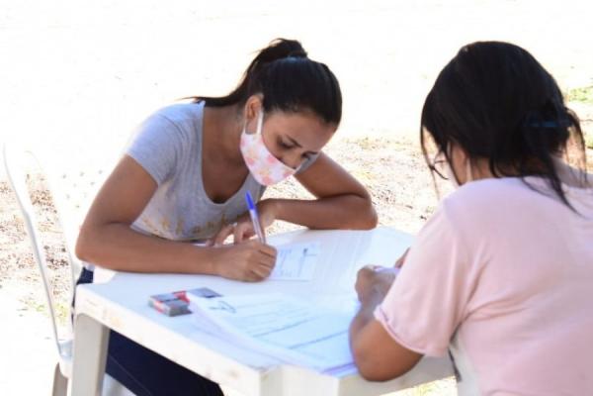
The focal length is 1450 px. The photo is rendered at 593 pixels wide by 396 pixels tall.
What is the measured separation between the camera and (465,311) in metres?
2.11

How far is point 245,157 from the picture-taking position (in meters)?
3.41

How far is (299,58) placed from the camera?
11.1 feet

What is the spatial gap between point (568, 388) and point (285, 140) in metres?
1.33

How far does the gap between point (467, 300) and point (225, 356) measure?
0.41m

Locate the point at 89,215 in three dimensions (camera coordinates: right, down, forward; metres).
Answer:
(-0.45, 0.04, 3.14)

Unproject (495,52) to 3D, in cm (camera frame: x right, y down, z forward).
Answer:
(31, -22, 222)

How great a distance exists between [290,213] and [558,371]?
1644mm

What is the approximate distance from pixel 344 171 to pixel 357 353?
1.69 m

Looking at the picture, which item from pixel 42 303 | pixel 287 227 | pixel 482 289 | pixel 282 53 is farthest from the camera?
pixel 287 227

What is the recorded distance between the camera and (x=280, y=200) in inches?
145

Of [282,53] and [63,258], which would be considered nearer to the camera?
[282,53]

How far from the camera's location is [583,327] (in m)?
2.07

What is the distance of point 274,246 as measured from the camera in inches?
134

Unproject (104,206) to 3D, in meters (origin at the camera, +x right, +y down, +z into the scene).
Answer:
(-0.42, 0.02, 3.14)

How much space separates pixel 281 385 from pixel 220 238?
120 centimetres

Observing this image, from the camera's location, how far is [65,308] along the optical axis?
5.44 m

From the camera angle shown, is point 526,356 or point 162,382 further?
point 162,382

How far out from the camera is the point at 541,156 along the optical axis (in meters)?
2.15

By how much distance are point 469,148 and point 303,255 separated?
1129 mm

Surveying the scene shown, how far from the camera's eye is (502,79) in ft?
7.14

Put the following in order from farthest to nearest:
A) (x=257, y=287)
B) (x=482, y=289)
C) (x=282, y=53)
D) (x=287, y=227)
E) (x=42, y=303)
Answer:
(x=287, y=227) → (x=42, y=303) → (x=282, y=53) → (x=257, y=287) → (x=482, y=289)

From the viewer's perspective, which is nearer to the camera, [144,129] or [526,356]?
[526,356]
